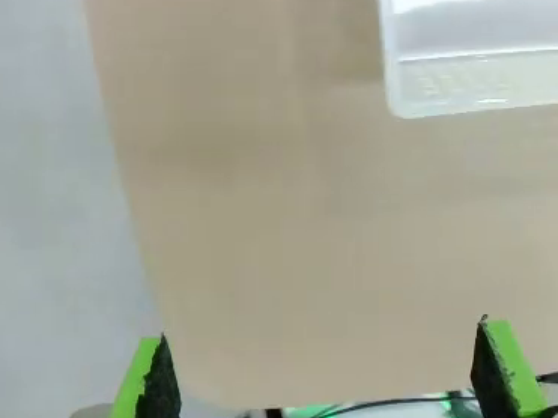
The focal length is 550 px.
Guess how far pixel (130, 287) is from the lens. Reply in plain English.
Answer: Pixel (130, 287) lies at roughly 1404 mm from the camera.
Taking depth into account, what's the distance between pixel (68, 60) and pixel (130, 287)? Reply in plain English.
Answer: Going straight from pixel (68, 60) to pixel (130, 287) covers 606 mm.
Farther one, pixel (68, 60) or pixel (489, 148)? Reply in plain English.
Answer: Measured from the camera, the farther of pixel (68, 60) and pixel (489, 148) is pixel (68, 60).
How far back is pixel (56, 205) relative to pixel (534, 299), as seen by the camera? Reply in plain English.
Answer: In this image, pixel (56, 205) is behind pixel (534, 299) by roughly 938 mm.
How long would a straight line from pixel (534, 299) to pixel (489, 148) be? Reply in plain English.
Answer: Going straight from pixel (534, 299) to pixel (489, 148) covers 129 mm.
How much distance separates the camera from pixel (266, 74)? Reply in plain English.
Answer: The camera's distance to pixel (266, 74) comes out to 312 mm.
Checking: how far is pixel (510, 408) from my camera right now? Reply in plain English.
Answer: From where the picture was taken, pixel (510, 408) is about 118 mm away.
